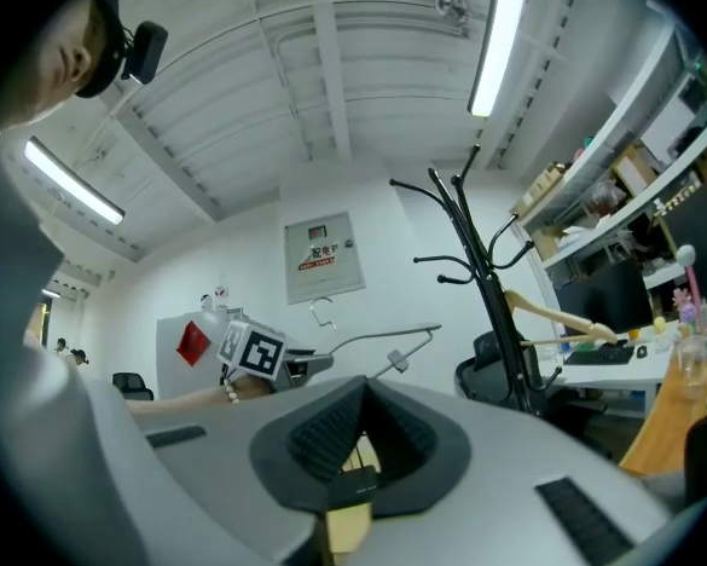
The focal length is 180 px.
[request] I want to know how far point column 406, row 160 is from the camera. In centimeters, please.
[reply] Maybe 167.1 cm.
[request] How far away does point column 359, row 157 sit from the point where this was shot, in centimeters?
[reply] Estimated at 142.6 cm.
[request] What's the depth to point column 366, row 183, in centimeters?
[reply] That's 131.0 cm.
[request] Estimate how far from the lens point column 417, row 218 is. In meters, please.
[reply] I'd estimate 1.392 m.
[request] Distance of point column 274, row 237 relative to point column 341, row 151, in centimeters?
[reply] approx 90.2 cm
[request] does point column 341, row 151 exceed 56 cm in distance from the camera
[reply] yes
